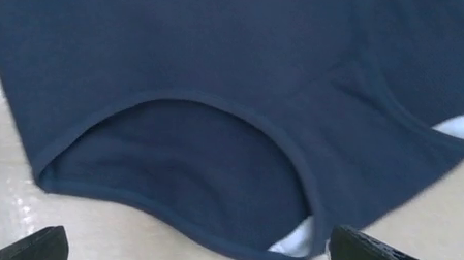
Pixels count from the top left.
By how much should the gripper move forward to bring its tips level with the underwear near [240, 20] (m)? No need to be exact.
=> ~0.14 m
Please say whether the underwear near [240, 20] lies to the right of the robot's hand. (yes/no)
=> Yes
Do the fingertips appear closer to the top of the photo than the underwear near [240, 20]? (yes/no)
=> No
